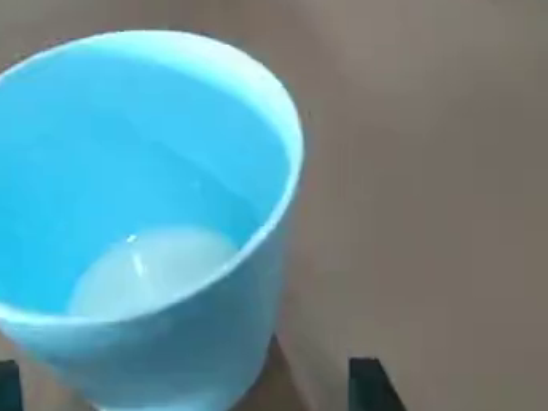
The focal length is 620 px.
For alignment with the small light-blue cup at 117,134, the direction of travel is left.
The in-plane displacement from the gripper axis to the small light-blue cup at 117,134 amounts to 1.9 cm left and 5.8 cm up.
